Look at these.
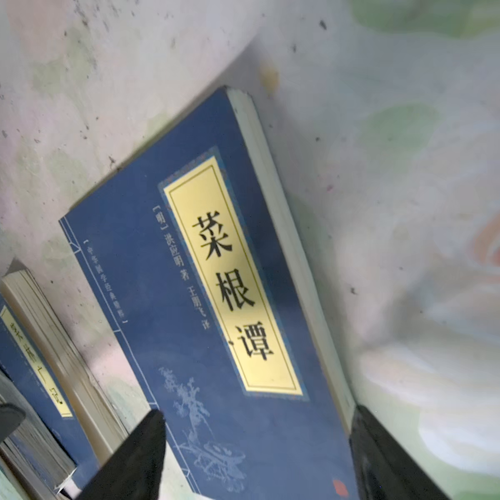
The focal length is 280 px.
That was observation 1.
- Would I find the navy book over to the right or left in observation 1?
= left
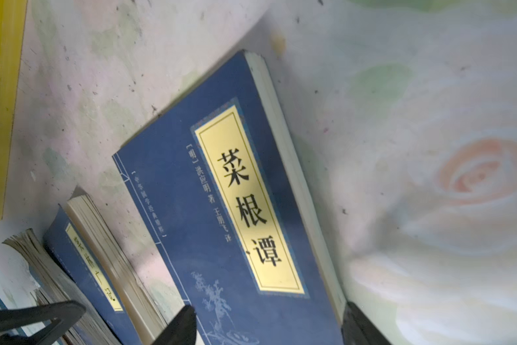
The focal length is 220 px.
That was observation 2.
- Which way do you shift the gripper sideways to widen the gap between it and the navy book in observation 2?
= right
